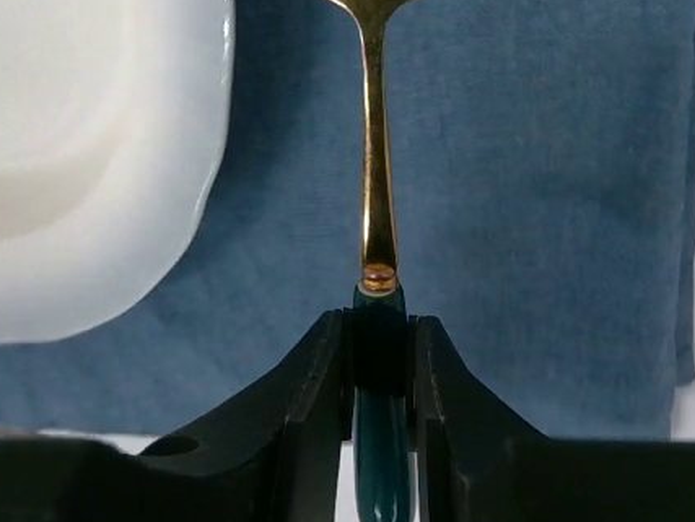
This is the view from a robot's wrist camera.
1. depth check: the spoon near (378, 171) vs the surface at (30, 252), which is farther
The surface at (30, 252).
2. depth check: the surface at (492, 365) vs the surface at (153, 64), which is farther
The surface at (492, 365).
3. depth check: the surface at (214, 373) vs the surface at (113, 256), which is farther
The surface at (214, 373).
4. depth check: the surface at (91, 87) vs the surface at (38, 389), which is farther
The surface at (38, 389).
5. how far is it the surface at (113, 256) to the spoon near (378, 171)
~9 centimeters.
